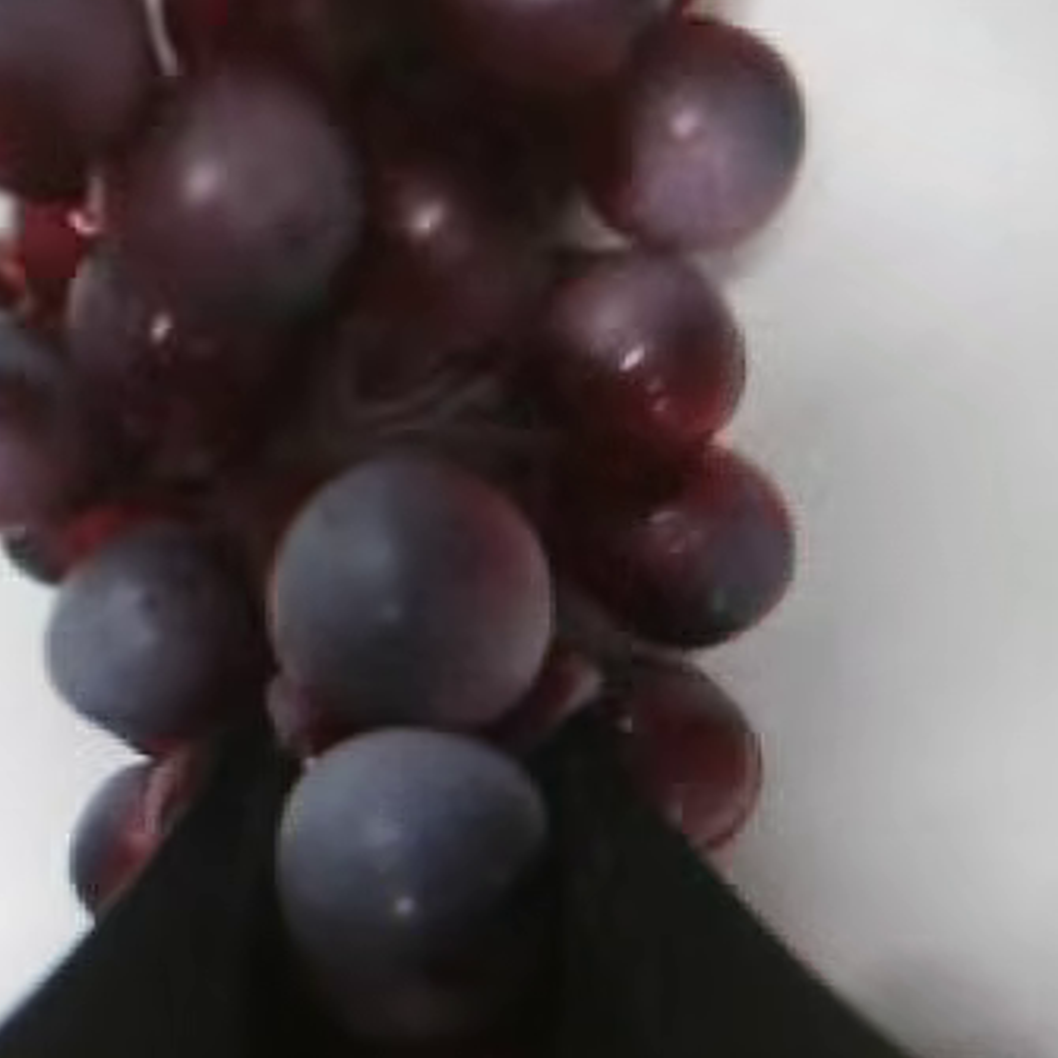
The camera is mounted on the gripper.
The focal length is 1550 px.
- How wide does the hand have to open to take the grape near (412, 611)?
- 0.8 inches
